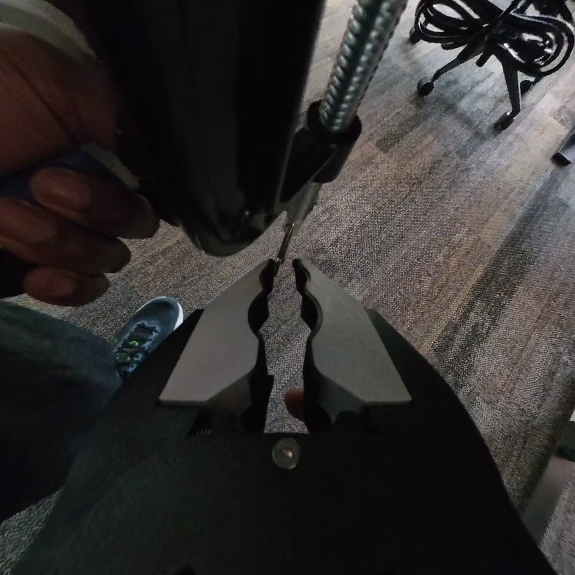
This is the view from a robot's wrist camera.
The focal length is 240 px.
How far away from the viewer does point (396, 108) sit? Seen from the camera, point (396, 108) lies at a depth of 106cm.
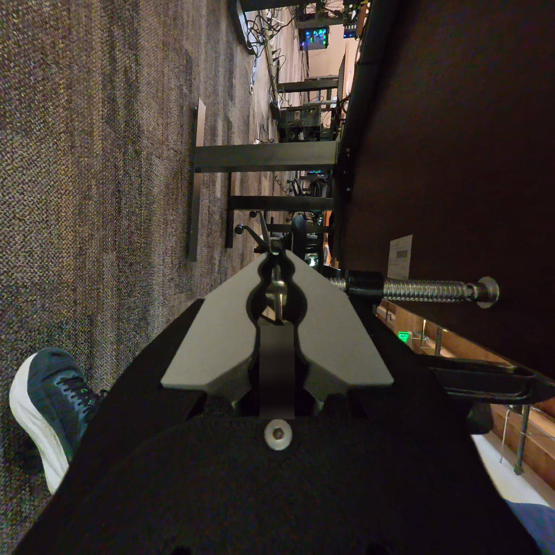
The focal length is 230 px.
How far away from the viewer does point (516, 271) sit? Seen from the camera, point (516, 271) lies at a depth of 12cm.
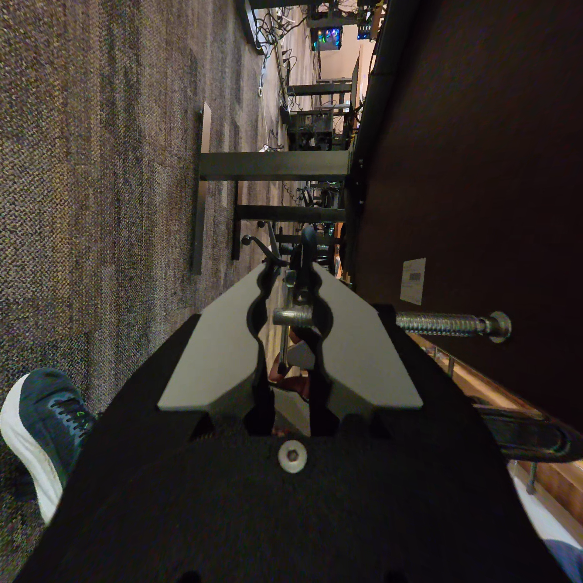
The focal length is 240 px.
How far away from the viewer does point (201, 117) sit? Seen from the camera, point (201, 117) lies at a depth of 103cm.
